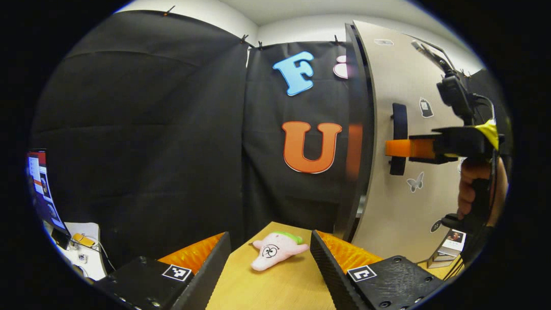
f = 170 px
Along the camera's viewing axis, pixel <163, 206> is 49.8 cm out.
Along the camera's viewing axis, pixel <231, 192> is 83.2 cm out.
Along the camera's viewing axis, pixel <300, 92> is 85.4 cm out.
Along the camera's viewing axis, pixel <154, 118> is 45.8 cm out.
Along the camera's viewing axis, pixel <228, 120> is 78.7 cm out.
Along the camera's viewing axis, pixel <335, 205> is 77.7 cm out.
